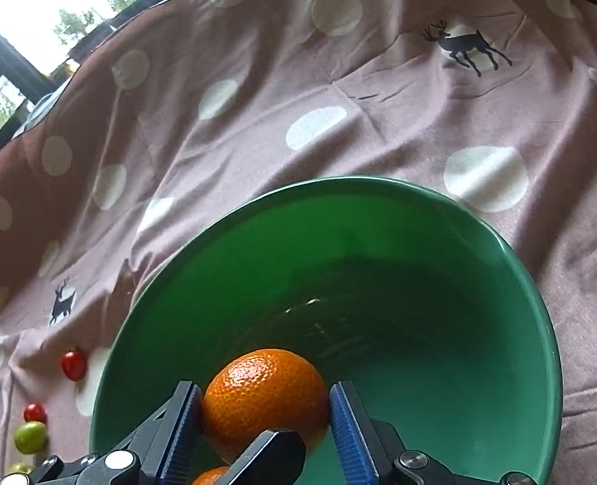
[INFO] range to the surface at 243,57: 0.453 m
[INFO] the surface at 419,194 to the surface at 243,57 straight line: 0.405 m
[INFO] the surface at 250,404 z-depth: 0.104 m
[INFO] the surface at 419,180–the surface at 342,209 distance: 0.102 m
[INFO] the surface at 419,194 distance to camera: 0.144 m
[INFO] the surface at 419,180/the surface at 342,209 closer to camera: the surface at 342,209
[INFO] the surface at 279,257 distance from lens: 0.210 m
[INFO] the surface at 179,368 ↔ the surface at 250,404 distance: 0.112 m
